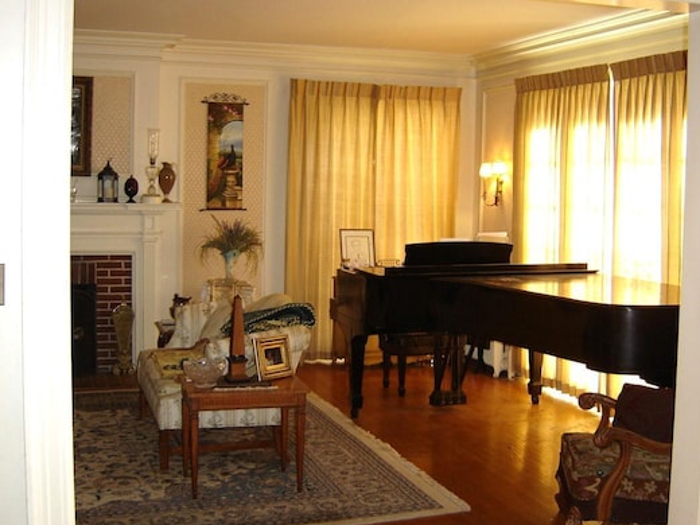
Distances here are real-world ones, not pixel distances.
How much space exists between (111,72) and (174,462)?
3650mm

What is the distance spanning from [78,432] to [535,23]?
417 centimetres

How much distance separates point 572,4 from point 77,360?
4721 millimetres

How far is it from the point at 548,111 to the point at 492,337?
2746 millimetres

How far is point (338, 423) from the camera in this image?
5827mm

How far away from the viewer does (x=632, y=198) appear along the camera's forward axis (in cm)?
605

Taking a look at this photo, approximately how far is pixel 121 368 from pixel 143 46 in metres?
2.61

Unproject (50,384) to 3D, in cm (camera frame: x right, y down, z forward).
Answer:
(-80, 33, 242)

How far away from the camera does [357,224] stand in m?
7.95

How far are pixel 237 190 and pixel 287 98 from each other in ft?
3.04

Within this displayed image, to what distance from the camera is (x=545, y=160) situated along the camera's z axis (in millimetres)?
7028

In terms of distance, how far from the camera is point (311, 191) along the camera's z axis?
786 centimetres

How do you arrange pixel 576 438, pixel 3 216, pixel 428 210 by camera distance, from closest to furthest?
pixel 3 216 → pixel 576 438 → pixel 428 210

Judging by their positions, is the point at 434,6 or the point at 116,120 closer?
the point at 434,6

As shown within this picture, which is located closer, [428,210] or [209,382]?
[209,382]

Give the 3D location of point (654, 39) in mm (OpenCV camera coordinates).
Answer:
(2026, -1480, 5874)

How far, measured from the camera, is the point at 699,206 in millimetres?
3160

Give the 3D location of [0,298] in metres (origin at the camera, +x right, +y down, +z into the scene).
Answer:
(-0.91, 0.09, 2.36)

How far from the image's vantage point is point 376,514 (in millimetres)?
4218

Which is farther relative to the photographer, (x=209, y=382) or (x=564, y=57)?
(x=564, y=57)

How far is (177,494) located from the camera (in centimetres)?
446

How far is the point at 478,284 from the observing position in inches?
199

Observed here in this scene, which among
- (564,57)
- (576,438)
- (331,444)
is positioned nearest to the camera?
(576,438)
